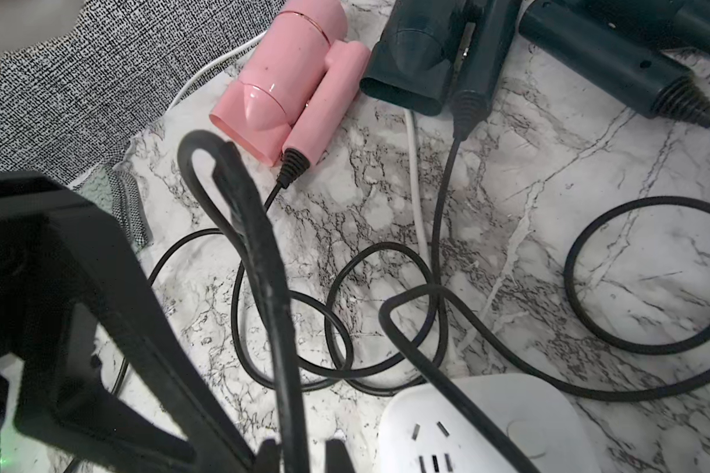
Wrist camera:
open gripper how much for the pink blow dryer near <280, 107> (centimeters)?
9.6
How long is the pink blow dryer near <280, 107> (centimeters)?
15.8
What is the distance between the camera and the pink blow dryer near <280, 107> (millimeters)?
352
